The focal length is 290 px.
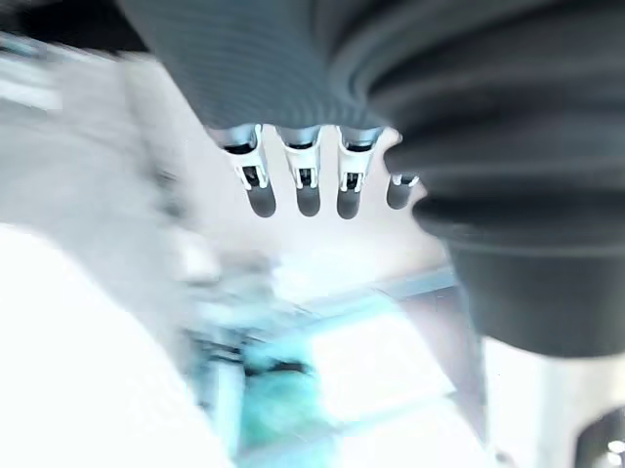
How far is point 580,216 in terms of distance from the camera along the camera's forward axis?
63 mm

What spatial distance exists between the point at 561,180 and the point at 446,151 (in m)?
0.025

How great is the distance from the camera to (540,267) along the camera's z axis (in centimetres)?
7.7

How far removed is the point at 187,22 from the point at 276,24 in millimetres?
23

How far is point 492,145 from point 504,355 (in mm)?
78

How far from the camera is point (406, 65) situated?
61 mm

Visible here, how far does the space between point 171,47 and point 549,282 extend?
12.0 centimetres

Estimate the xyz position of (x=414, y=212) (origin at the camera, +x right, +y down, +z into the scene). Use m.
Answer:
(0.031, -0.010, 0.099)

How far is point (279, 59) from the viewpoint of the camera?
0.079 meters

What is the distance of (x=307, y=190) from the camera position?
17.5cm

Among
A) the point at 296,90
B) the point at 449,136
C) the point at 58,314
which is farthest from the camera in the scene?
the point at 58,314

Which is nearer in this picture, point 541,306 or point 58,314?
point 541,306

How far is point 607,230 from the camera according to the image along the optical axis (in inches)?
2.41

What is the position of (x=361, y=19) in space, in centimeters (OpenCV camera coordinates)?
(0.9, -4.7, 6.2)

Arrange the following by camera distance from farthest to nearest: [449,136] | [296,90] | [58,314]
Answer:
[58,314], [296,90], [449,136]

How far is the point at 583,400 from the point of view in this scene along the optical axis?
0.094 m

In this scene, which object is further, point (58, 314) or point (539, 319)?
point (58, 314)

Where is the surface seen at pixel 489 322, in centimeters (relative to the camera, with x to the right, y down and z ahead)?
(5.5, 2.6, 9.6)

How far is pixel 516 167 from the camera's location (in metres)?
0.065

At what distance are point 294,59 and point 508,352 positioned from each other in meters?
0.113

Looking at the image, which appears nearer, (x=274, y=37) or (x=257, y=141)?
(x=274, y=37)

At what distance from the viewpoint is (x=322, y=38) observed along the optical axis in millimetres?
71

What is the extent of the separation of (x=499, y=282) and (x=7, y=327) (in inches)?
10.00
